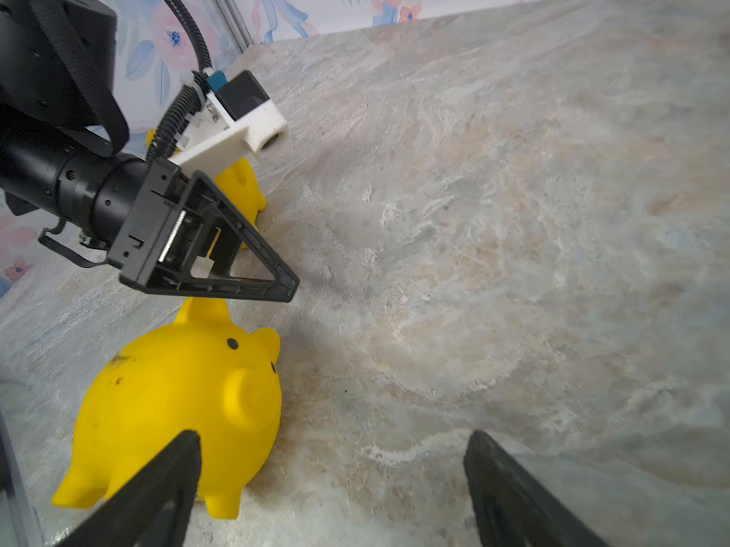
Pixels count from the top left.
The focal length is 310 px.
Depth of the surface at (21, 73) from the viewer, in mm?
About 142 millimetres

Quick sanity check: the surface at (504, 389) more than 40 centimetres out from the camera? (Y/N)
N

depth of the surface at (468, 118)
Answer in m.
About 0.331 metres

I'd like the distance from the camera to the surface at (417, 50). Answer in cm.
About 43.6 centimetres

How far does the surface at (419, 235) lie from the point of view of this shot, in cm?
About 27.2 centimetres

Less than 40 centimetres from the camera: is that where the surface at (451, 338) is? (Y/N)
Y

